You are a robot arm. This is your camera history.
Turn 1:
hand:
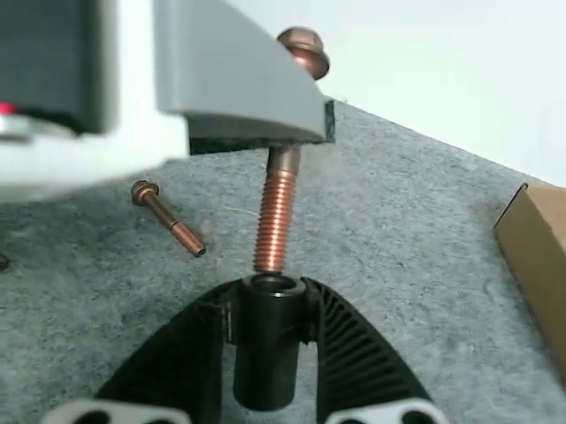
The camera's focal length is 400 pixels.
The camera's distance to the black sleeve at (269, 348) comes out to 11.2 centimeters.
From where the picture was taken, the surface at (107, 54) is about 6.0 centimeters away.
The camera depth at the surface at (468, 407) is 21.6 centimeters.
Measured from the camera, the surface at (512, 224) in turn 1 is 31.2 centimeters away.
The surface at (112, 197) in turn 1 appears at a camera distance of 29.6 centimeters.
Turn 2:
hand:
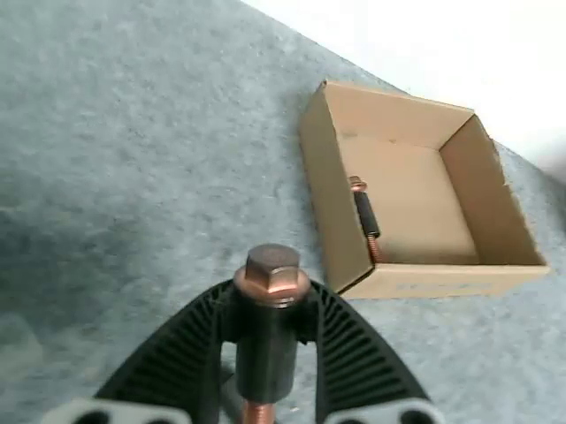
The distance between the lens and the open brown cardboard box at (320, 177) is 28.5 centimeters.
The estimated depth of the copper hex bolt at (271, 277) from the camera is 10.7 centimeters.
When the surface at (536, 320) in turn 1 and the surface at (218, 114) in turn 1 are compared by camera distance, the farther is the surface at (536, 320) in turn 1.
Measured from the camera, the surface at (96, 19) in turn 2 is 30.7 centimeters away.
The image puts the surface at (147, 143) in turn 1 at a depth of 6.7 centimeters.
